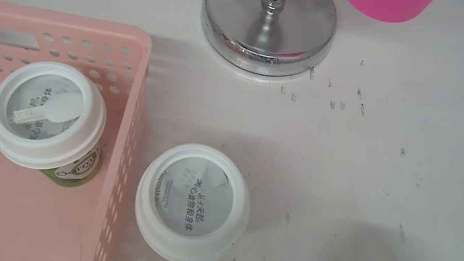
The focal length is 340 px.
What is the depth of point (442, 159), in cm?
33.4
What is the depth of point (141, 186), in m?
0.212
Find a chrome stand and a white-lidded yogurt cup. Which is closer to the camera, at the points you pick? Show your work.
Chrome stand: pixel (270, 16), depth ~ 36.9 cm
White-lidded yogurt cup: pixel (51, 146), depth ~ 21.6 cm
Compare the depths: 21.6 < 36.9
Closer: white-lidded yogurt cup
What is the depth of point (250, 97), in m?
0.345
